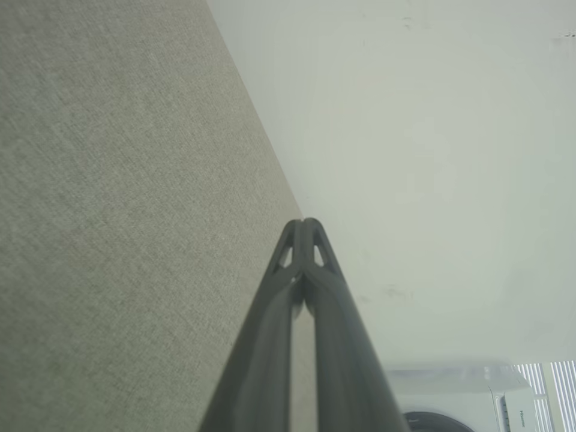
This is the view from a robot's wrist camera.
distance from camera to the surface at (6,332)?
about 12.9 cm
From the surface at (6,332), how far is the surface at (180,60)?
about 23.5 cm
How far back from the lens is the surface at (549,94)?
about 51.3 cm
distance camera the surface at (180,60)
about 26.8 cm
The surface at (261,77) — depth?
about 58.8 cm
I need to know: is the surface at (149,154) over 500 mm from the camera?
no
